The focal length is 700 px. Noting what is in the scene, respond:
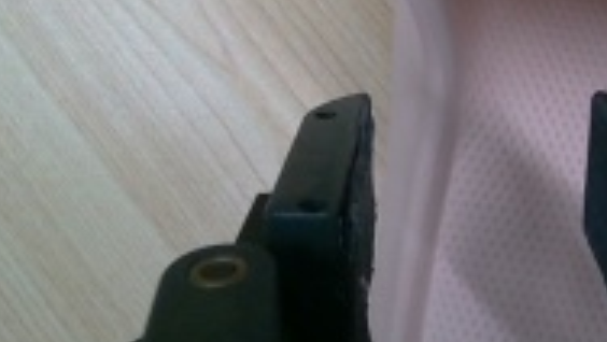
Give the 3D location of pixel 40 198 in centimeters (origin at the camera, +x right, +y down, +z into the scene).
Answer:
(-6.2, 0.6, 18.2)

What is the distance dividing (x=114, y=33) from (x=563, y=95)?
0.109m

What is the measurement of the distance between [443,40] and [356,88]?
4.9 cm

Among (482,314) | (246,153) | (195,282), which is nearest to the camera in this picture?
(195,282)

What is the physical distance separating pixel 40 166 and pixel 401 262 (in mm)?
97

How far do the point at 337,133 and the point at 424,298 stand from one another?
5.1 centimetres

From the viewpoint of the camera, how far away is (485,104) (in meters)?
0.124

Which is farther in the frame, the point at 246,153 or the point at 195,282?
the point at 246,153

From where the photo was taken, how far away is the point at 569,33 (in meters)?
0.124

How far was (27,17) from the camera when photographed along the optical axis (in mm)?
183

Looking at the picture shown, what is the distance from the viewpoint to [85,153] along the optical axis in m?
0.179

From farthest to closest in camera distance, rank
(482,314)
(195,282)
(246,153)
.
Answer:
(246,153) > (482,314) > (195,282)

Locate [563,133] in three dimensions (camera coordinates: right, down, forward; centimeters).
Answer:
(4.6, -0.6, 12.0)

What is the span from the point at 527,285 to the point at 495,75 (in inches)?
1.50

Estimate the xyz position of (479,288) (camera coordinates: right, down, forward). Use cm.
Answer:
(3.2, 2.1, 12.4)

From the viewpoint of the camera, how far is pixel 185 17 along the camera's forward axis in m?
0.172

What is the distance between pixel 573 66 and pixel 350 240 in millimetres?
70

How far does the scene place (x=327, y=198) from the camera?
0.075 meters

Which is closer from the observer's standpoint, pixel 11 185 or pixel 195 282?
pixel 195 282

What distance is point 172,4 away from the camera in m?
0.173

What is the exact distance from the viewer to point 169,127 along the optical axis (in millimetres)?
173

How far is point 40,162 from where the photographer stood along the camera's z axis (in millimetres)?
182

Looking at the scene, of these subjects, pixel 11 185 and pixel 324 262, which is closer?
pixel 324 262
